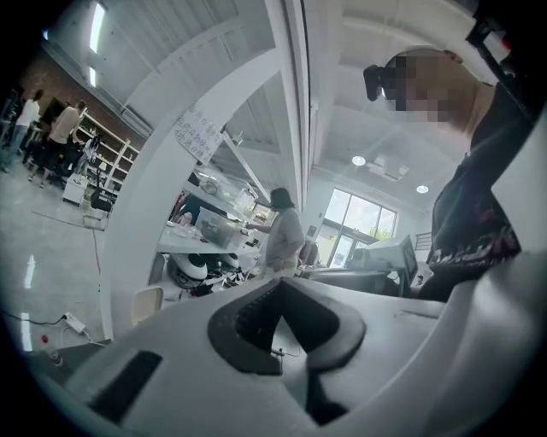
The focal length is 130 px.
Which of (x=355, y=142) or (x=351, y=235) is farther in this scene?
(x=351, y=235)

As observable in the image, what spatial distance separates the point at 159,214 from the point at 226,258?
132.6 centimetres

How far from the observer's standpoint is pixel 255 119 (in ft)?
6.146

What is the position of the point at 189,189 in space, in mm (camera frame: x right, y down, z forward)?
(-553, -170, 726)

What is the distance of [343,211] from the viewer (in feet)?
18.187

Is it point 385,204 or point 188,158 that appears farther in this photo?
point 385,204

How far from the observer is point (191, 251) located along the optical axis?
0.912 meters

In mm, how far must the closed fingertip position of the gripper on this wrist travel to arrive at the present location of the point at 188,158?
728

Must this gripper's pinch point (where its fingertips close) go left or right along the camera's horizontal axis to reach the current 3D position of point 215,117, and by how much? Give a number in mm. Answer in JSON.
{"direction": "left", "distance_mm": 344}

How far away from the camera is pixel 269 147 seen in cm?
239.8

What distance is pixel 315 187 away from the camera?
19.425ft

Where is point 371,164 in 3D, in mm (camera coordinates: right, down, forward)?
(3773, -2065, 4214)

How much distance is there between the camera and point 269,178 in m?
4.254

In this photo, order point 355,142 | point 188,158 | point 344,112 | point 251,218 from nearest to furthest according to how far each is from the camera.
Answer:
point 188,158
point 251,218
point 344,112
point 355,142

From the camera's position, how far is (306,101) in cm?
129.9

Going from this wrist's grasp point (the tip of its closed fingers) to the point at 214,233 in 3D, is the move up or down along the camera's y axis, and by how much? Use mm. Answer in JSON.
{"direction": "down", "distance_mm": 139}

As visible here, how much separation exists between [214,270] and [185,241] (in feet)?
1.909

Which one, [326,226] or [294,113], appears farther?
[326,226]

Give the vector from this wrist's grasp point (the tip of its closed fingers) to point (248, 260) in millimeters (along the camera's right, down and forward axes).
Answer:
(-470, 695, 1963)

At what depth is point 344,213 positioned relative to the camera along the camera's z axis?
216.93 inches

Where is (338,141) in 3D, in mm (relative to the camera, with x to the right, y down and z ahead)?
(2323, -2781, 4090)

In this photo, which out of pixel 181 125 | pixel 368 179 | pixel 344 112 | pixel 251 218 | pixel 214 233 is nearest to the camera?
pixel 181 125

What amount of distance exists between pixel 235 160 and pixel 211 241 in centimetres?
90.2

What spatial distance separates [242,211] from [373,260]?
1406mm

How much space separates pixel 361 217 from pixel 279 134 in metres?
5.466

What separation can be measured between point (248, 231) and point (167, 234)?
0.864 metres

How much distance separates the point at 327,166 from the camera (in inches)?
211.80
